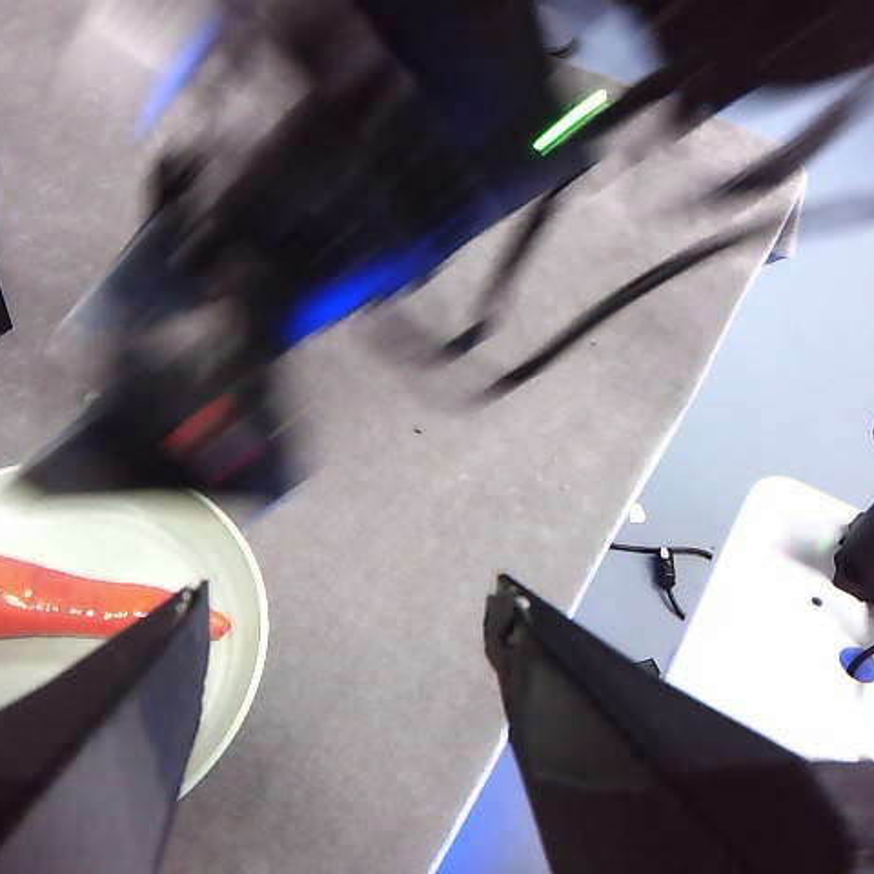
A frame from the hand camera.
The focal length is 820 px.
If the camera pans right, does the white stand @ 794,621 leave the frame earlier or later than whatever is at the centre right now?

later

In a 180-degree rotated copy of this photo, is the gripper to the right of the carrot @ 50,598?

no

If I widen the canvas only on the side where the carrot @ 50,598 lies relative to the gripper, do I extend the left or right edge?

left

